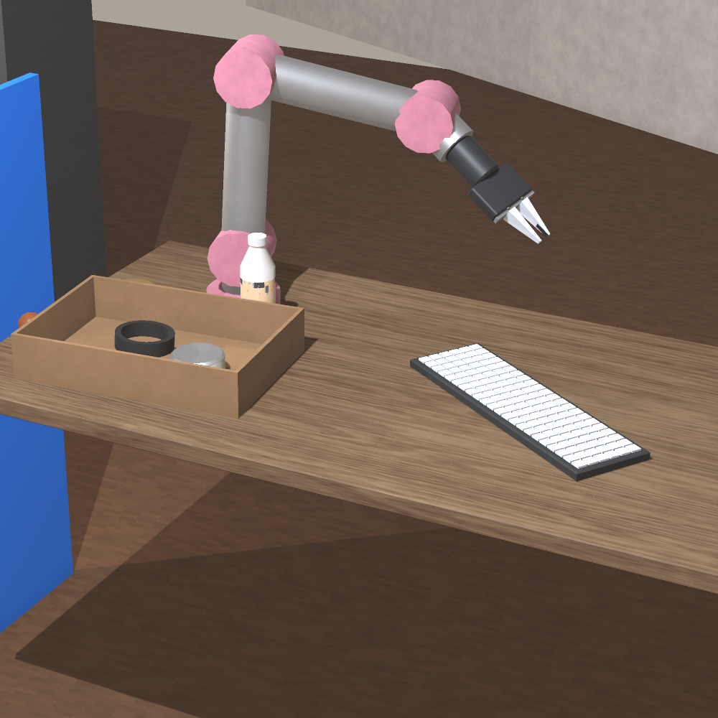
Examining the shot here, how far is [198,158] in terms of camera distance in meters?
6.277

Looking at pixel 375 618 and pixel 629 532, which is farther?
pixel 375 618

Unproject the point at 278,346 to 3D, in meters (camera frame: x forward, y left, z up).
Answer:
(2.745, 0.124, 0.019)

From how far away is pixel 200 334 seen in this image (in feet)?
9.531

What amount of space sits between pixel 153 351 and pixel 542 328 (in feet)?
2.154

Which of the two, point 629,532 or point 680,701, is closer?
point 629,532

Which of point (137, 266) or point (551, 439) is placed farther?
point (137, 266)

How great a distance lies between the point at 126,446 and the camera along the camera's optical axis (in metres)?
4.282

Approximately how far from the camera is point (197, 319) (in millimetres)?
2897

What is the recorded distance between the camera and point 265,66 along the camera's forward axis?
2.784 m

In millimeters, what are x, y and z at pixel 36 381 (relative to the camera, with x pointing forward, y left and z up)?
(2741, 498, -35)

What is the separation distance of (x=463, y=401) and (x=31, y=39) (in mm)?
1753

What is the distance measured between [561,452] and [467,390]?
234mm

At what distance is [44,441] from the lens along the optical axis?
11.680 feet

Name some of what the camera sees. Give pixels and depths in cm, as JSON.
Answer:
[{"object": "keyboard", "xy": [530, 411], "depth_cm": 262.5}]

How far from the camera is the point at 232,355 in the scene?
2.830m

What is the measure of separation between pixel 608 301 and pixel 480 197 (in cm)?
232.6

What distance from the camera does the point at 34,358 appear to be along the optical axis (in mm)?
2725
